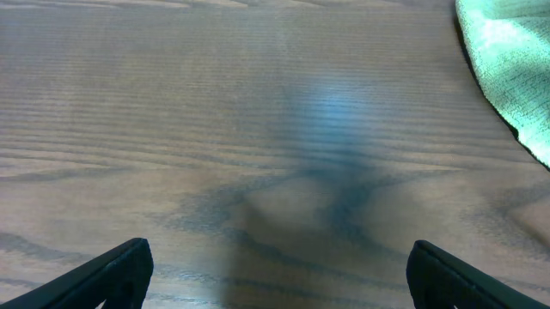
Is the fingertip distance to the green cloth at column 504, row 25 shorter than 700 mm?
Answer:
yes
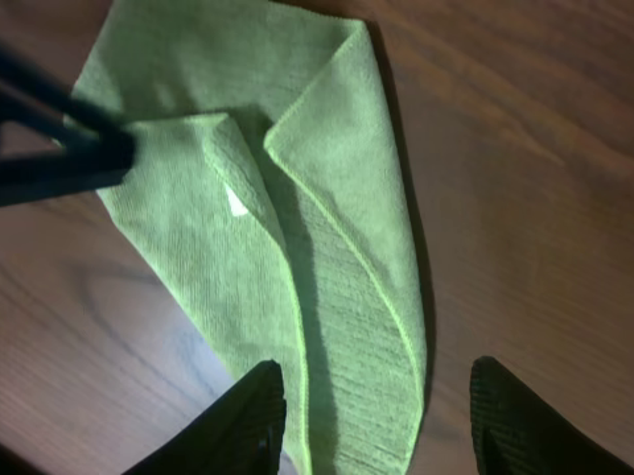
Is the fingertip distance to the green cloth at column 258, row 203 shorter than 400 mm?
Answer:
yes
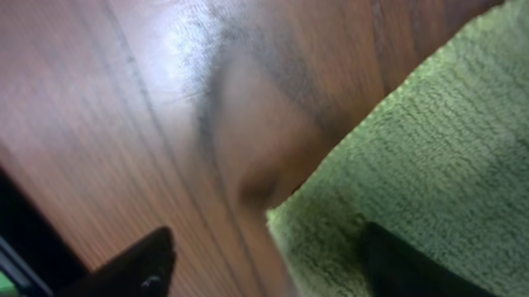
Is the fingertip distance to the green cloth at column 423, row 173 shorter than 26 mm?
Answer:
no
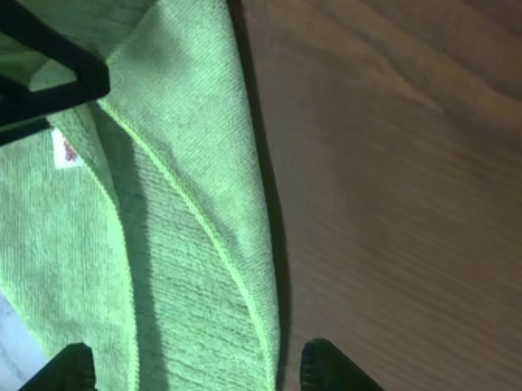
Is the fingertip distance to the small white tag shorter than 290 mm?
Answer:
yes
